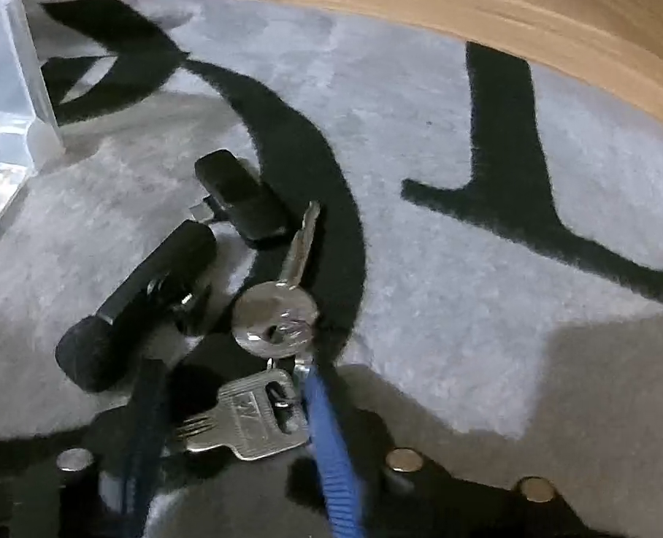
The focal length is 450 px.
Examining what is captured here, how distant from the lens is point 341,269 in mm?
149

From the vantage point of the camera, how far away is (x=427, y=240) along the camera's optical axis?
162mm

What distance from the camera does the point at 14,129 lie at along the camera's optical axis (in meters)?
0.139

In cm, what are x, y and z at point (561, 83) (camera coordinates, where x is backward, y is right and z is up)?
(-23.4, 14.6, 10.9)

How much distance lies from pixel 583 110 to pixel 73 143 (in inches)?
10.61

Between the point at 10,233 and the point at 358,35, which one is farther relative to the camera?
the point at 358,35

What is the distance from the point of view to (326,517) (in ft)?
0.344

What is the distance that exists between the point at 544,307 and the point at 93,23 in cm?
27.1

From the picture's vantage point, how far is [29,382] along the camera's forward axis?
0.108m

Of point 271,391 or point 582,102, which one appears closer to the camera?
point 271,391

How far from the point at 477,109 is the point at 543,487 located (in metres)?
0.186

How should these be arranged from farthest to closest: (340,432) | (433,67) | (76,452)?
(433,67), (340,432), (76,452)

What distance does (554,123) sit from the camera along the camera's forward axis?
0.216m

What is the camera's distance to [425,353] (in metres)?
0.137

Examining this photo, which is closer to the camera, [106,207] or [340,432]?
[340,432]

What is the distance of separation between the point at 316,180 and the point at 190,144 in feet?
0.176

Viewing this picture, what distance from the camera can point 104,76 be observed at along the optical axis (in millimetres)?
191

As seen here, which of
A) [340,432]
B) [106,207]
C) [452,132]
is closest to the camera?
[340,432]

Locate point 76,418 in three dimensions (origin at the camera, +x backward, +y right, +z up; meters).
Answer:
(-0.106, -0.069, -0.043)

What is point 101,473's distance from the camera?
0.220ft

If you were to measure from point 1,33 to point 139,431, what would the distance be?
0.442 ft

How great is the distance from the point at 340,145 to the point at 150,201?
0.080 meters

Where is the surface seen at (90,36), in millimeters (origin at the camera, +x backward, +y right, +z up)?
(-210, -133, 138)
